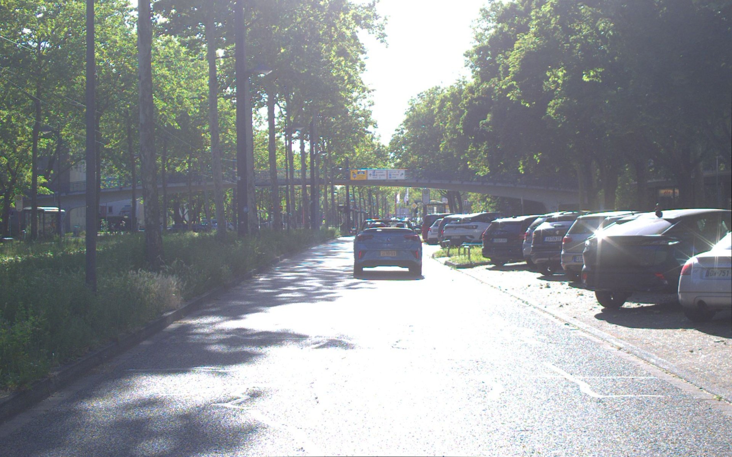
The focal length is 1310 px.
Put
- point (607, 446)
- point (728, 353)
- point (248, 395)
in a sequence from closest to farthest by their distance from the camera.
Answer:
1. point (607, 446)
2. point (248, 395)
3. point (728, 353)

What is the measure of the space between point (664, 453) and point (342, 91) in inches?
2508

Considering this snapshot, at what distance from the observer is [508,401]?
10976 mm

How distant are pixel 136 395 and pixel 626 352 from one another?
6206 millimetres

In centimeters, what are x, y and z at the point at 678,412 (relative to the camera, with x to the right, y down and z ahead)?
(251, 150, 1043)

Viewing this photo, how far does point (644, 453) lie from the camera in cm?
867

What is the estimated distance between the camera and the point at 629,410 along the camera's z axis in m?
10.5

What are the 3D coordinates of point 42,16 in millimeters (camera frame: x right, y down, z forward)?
(-12407, -7997, 50556)

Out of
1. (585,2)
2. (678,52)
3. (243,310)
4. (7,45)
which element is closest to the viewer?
(243,310)

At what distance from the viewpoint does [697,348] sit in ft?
48.9

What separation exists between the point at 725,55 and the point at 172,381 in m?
20.7

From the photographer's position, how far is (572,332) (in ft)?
57.7

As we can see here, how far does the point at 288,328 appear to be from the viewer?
709 inches

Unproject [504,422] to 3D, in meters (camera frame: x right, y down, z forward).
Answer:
(1.06, 1.49, 9.86)

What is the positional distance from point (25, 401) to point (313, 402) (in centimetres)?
235

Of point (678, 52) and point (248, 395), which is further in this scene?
point (678, 52)

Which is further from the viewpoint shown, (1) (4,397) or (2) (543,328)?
(2) (543,328)

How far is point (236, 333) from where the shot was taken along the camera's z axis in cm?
1721

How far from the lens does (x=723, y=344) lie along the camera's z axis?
50.1 feet

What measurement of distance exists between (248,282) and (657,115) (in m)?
13.6

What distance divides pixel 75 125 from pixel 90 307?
196 ft

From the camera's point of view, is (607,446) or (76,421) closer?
(607,446)

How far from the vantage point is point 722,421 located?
1004cm
